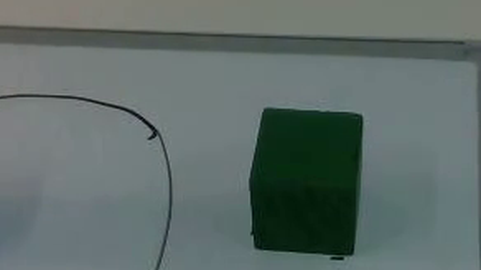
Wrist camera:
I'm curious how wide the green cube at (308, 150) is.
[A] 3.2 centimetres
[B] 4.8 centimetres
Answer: B
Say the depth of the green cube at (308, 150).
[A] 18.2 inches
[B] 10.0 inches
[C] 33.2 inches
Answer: A
